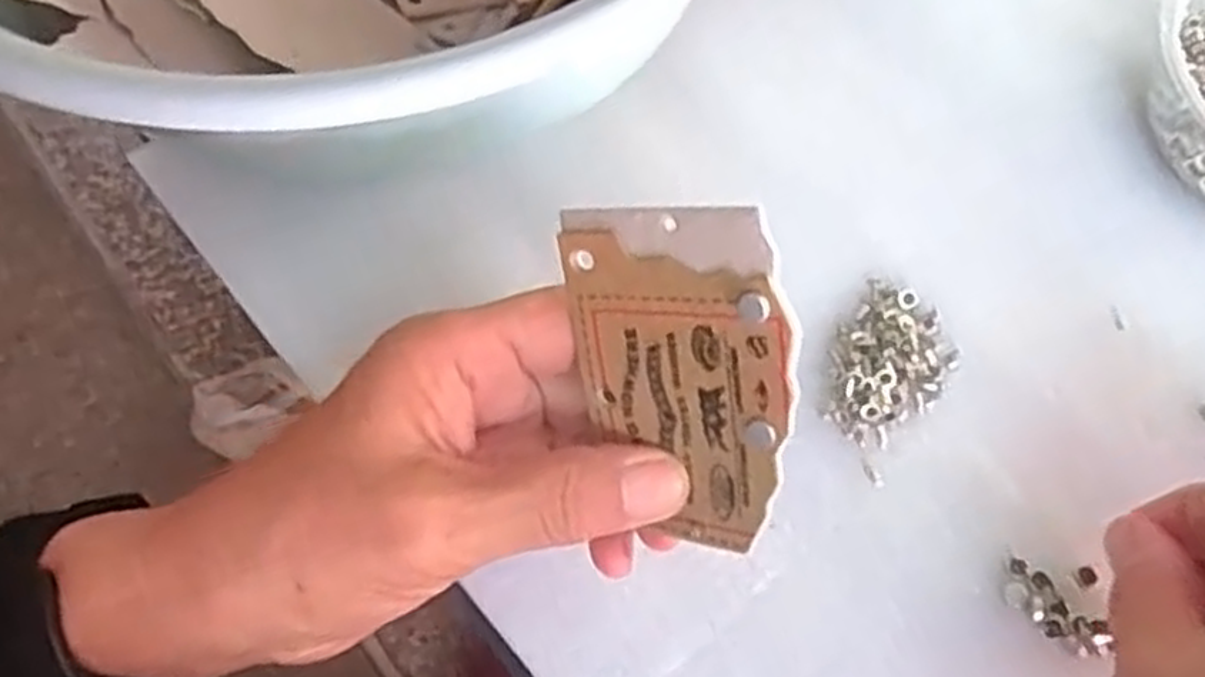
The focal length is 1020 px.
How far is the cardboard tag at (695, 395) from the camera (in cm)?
24.1
